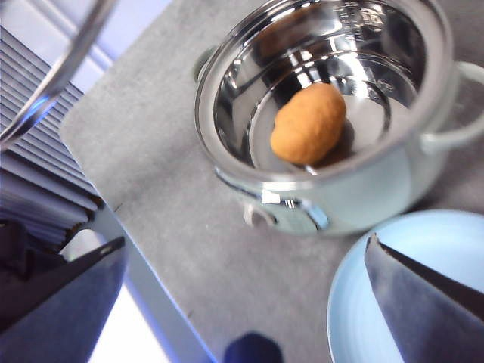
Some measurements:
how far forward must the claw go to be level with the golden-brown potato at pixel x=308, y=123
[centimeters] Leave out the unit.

20.8

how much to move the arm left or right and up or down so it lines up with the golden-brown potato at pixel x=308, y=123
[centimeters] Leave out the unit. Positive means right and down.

5.9, -0.5

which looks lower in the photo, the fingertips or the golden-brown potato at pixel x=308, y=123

the fingertips

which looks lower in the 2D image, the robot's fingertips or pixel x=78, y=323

pixel x=78, y=323

